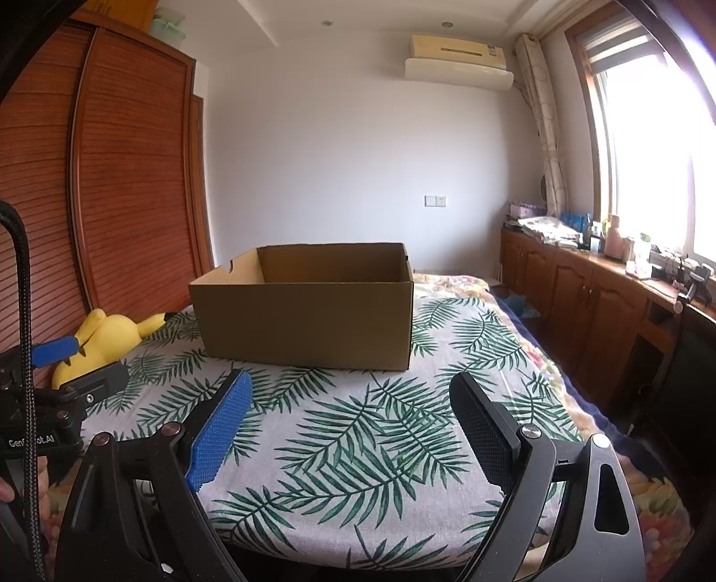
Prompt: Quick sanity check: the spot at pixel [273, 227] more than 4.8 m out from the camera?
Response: no

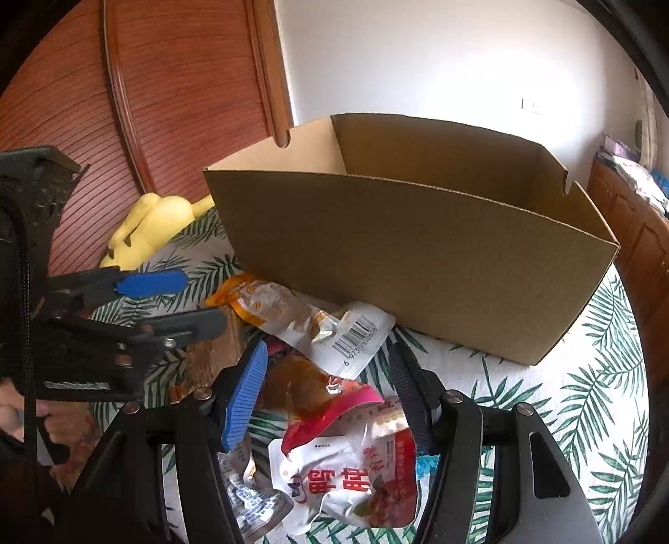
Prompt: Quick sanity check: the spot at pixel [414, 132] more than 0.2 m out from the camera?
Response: yes

